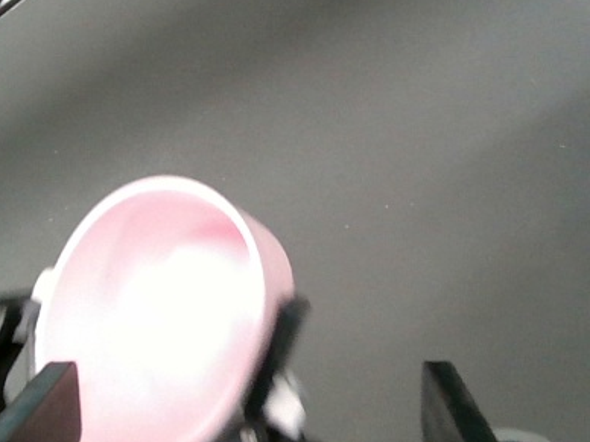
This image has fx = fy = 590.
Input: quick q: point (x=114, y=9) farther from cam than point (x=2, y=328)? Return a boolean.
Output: true
